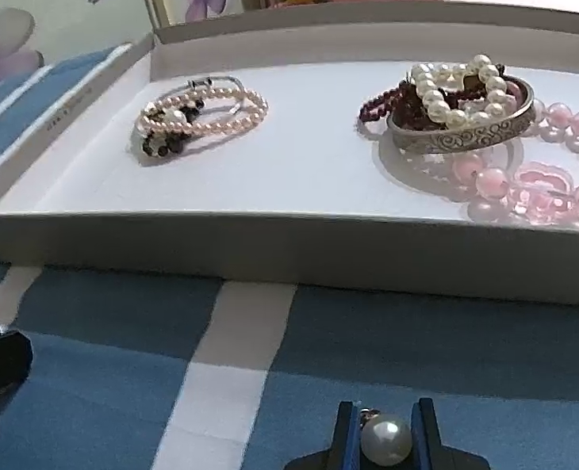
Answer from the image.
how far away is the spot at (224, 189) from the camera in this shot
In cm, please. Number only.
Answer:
21
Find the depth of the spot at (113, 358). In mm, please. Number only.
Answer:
161
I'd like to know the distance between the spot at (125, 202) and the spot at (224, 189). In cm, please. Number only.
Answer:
5
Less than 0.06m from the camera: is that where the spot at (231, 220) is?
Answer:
no
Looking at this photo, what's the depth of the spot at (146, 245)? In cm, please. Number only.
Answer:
17
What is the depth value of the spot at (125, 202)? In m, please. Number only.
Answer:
0.23
